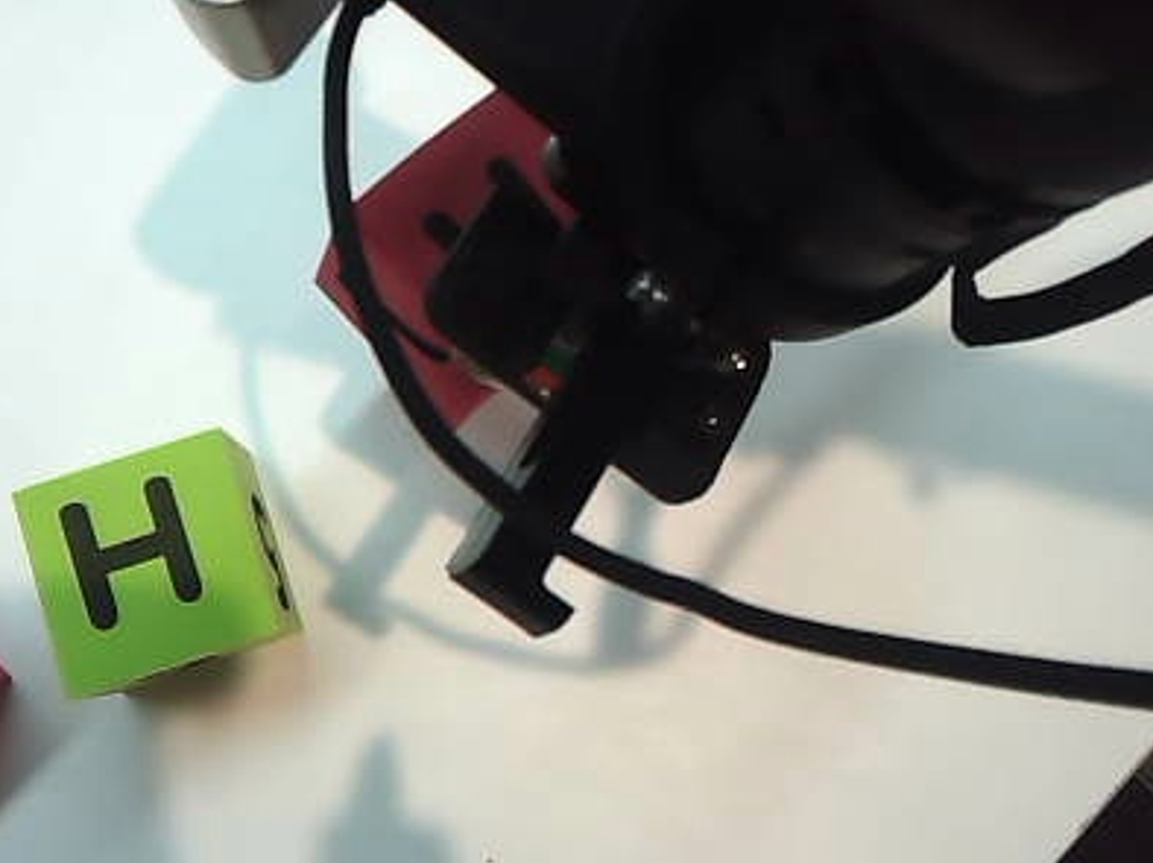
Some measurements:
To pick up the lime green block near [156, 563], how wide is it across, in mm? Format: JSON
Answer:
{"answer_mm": 54}
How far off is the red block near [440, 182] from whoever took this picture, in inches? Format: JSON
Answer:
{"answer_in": 11.2}
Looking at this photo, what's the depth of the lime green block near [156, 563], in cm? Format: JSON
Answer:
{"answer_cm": 31.2}
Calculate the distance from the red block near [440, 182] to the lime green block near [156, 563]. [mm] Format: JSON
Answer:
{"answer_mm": 112}
